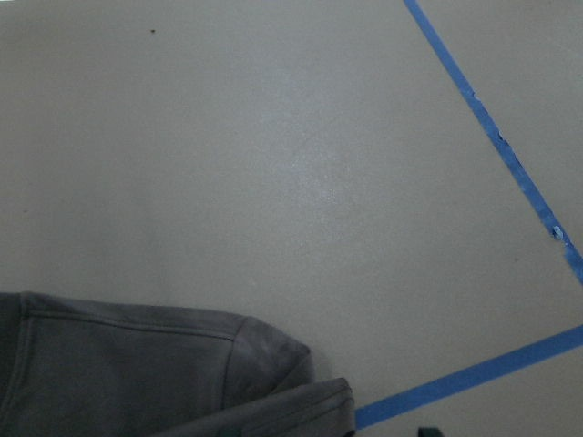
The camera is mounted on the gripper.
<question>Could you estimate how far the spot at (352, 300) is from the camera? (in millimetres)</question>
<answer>254 mm</answer>
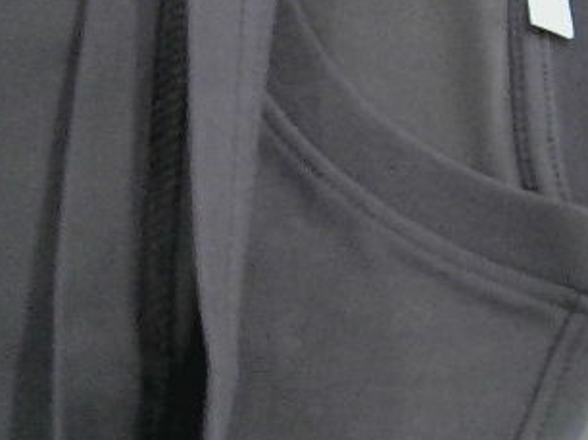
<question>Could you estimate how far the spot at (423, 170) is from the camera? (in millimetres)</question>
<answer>186 mm</answer>
